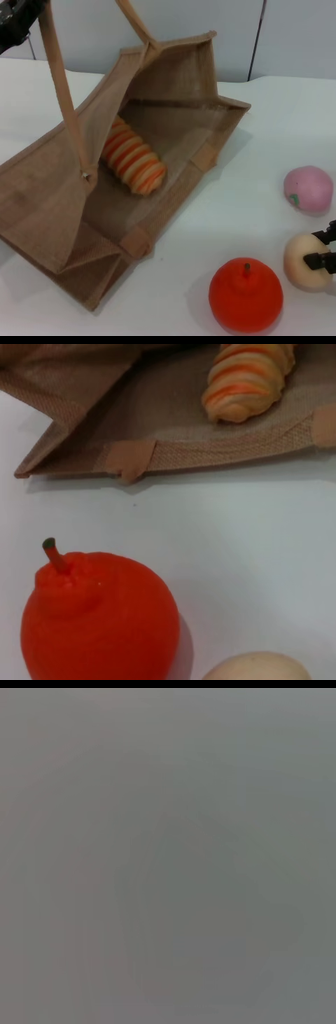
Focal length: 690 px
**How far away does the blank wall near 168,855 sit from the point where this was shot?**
392 mm.

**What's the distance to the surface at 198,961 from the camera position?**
404 mm.

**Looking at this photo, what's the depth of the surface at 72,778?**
358 mm.

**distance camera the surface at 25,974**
349 mm.

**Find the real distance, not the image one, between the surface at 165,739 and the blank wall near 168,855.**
64 mm.

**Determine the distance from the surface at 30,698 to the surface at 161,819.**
93 mm.

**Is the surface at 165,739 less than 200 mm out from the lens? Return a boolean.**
False

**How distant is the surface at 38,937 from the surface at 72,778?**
81 mm.

